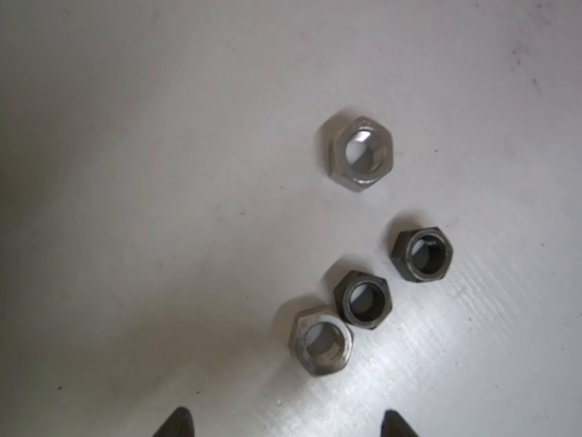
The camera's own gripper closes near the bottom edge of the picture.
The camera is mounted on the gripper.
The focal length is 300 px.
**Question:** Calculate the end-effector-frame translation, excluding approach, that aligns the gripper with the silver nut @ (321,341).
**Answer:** right: 1.4 centimetres, up: 0.4 centimetres

